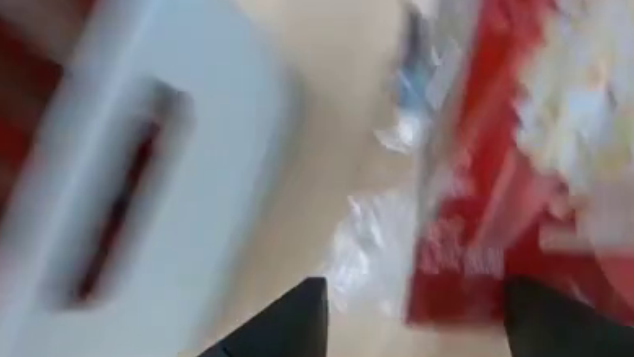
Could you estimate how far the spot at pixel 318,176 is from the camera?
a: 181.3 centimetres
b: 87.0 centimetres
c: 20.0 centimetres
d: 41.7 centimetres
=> c: 20.0 centimetres
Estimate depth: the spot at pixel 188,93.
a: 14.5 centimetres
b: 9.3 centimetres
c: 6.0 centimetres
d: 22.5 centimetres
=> a: 14.5 centimetres
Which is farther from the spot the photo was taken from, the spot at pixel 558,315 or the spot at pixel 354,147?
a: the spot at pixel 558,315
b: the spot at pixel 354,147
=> b: the spot at pixel 354,147
